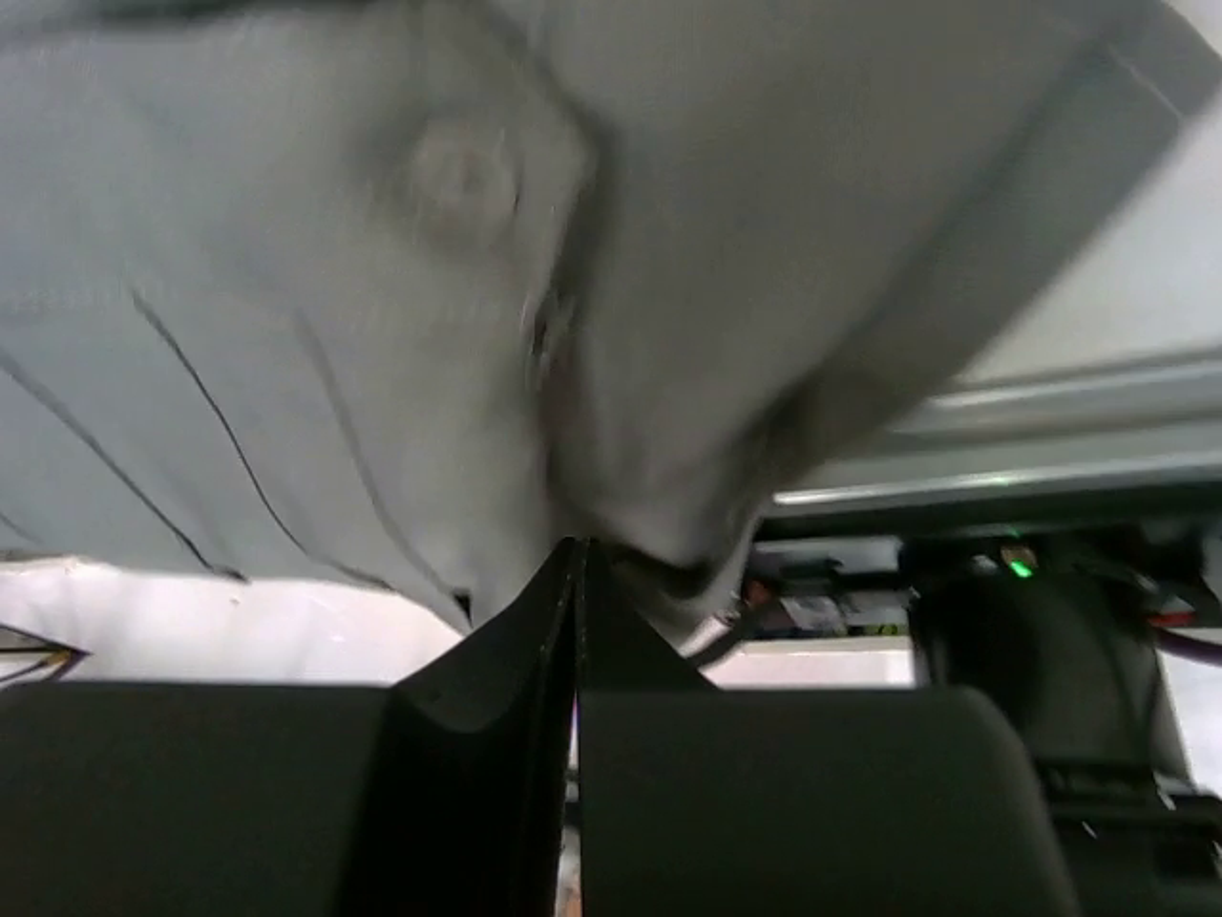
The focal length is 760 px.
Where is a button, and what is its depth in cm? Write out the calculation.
Location: (461, 163)
Edge pixels: (463, 119), (463, 241)
Apparent span = 241 - 119 = 122 px
Real span ≈ 2.1 cm
Depth = focal length * real span / apparent span = 760 * 2.1 / 122 = 13.1 cm
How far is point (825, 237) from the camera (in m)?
0.12
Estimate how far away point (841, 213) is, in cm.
12.1
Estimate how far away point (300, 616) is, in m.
0.35
